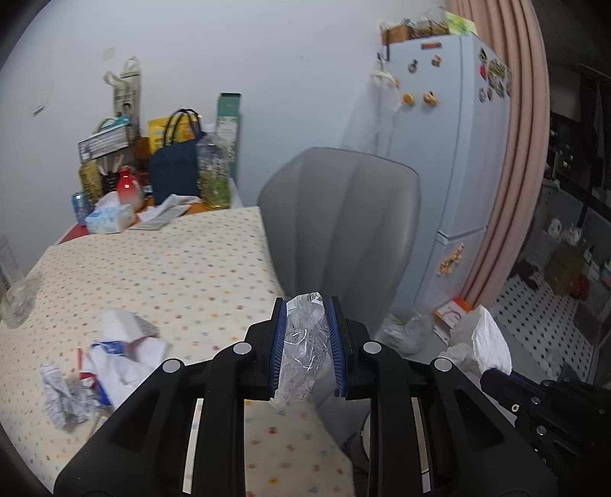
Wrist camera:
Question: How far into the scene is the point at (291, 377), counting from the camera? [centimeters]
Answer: I'd say 11.3 centimeters.

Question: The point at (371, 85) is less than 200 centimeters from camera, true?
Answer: Yes.

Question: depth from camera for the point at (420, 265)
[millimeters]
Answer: Close to 995 millimeters.

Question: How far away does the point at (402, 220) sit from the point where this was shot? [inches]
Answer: The depth is 16.7 inches.

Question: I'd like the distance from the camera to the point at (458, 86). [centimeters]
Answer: Estimated at 58.0 centimeters.

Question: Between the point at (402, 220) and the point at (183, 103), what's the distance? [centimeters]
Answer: Approximately 93.3 centimeters.

